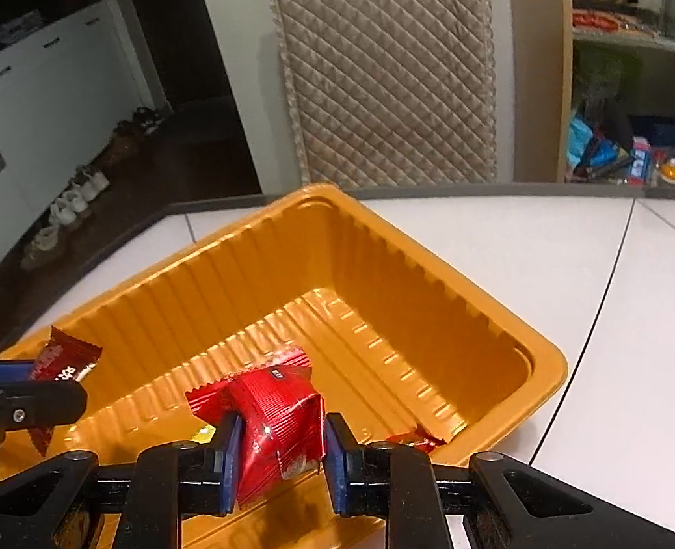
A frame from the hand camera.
Seen from the camera, pixel (415, 43) lies further off than pixel (187, 374) by about 56.4 centimetres.
The distance from the camera to pixel (439, 222) is 39.9 centimetres.
The z-distance from the camera to pixel (2, 5) is 165.8 centimetres.
The camera is separated from pixel (77, 289) by 40.9 centimetres.
Looking through the camera, pixel (516, 239) is about 37.0 centimetres away.
